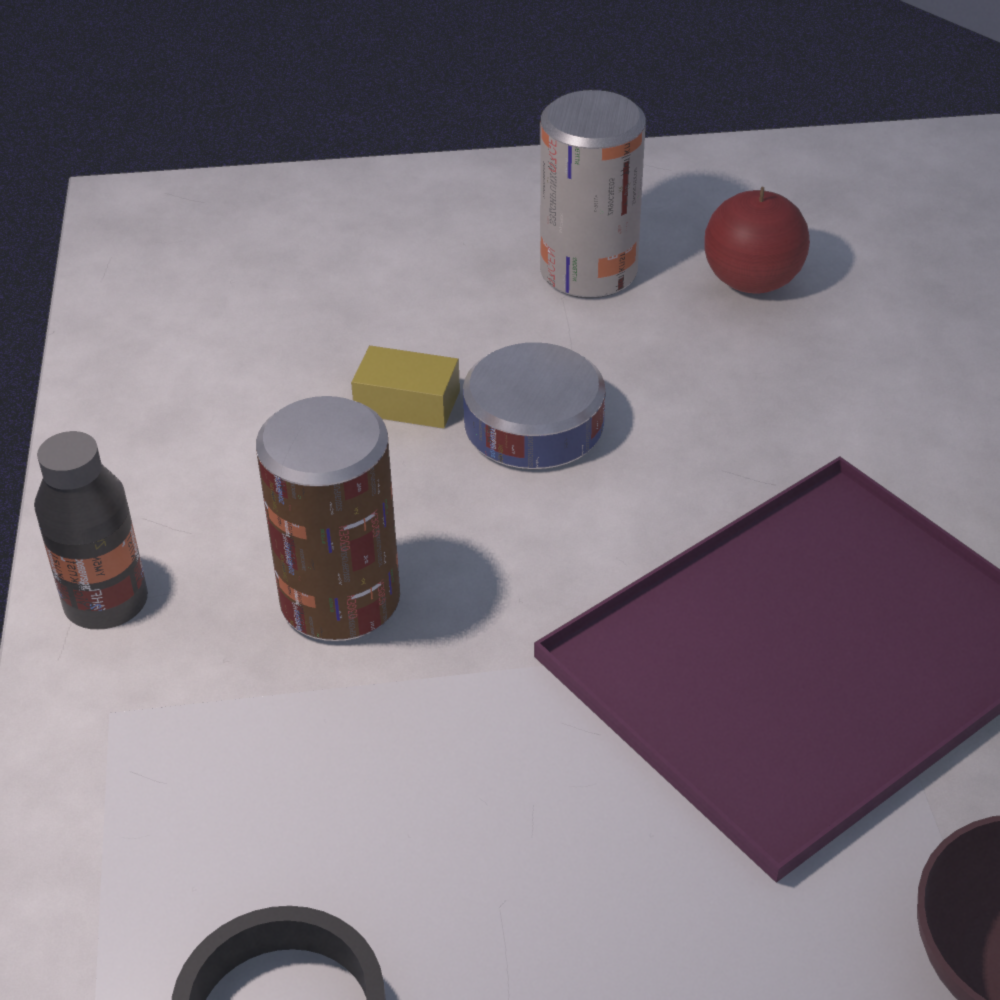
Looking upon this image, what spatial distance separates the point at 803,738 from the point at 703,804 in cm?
7.0

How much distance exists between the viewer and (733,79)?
10.227 feet

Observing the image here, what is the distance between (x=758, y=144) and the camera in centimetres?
124.6

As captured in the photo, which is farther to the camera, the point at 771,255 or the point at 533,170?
the point at 533,170

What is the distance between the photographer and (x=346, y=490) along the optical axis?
0.816 m

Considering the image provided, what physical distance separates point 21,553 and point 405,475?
224 millimetres

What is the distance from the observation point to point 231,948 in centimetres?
74.1

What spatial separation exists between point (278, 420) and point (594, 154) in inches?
12.17

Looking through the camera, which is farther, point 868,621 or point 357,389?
point 357,389

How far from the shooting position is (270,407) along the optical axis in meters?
1.034

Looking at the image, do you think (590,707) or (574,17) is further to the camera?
(574,17)

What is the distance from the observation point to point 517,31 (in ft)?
10.699

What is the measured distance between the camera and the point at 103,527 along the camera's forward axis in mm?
856

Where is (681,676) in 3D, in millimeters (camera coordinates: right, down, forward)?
(94, 92, 868)

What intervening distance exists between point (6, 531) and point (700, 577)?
155.9 cm

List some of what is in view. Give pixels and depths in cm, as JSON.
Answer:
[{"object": "tray", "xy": [795, 662], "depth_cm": 87.4}]

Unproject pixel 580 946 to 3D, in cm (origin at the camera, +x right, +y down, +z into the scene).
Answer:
(3.7, 20.3, 75.7)

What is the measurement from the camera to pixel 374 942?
760 mm
